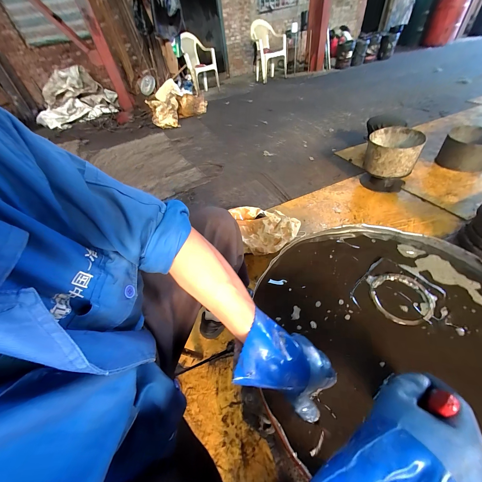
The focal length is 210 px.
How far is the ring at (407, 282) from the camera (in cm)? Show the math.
Edge pixels: (366, 281), (433, 314)
Actual size ≈ 16.9 cm
Size in pixels = √((433 − 366)² + (314 − 281)²) = 75 px
Distance = focal length × actual size / size in pixels = 210 × 16.9 / 75 = 47.3 cm
